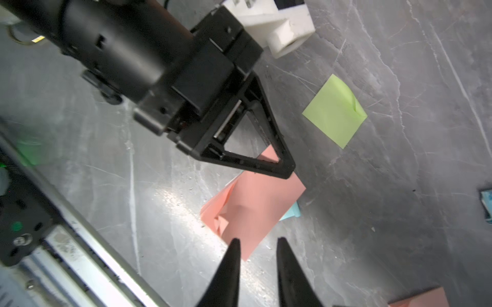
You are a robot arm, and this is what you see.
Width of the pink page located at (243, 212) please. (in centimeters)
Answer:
6.0 cm, roughly.
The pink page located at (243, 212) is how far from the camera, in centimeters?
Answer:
I'd say 13.3 cm.
